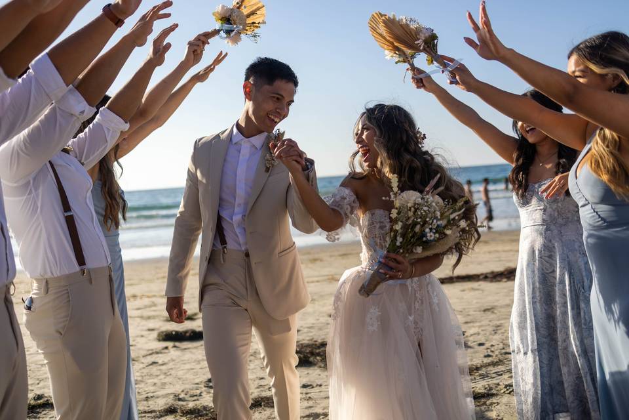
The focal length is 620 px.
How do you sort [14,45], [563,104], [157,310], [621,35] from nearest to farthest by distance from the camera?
[14,45] < [563,104] < [621,35] < [157,310]

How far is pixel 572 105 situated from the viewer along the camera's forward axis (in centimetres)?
320

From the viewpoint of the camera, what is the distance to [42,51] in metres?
2.19

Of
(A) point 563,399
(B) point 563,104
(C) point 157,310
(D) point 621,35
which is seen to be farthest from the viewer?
(C) point 157,310

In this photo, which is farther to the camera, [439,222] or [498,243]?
[498,243]

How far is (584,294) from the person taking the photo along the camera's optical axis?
4.99m

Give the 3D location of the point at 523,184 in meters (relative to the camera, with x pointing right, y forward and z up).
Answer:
(1.82, 5.38, 0.22)

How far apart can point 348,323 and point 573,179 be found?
1.84 m

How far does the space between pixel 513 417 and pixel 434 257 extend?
6.29ft

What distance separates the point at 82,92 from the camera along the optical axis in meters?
2.46

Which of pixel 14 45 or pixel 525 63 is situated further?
pixel 525 63

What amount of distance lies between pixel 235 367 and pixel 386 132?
2078 mm

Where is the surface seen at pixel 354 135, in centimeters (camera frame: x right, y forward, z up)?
(32, 494, 60)

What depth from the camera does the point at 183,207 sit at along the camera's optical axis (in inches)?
195

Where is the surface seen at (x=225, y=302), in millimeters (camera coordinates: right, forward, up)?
(-663, 4605, -693)

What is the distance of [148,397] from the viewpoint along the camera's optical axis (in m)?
6.60

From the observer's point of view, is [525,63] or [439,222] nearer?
[525,63]

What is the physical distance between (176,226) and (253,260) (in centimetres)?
77

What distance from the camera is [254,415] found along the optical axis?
19.3 feet

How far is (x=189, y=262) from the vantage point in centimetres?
496

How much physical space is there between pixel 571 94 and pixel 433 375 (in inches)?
86.3

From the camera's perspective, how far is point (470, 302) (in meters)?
10.5

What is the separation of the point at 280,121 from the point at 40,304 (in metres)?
2.39
